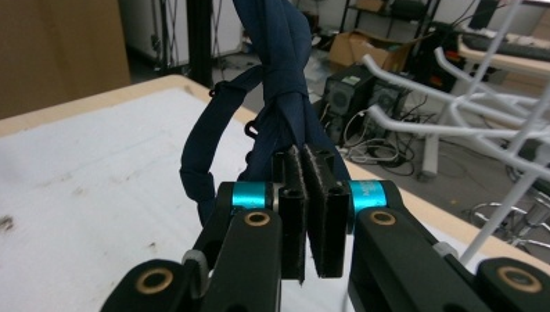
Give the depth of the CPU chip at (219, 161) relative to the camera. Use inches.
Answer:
I can't find the CPU chip in this picture.
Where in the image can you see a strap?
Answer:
(280, 82)
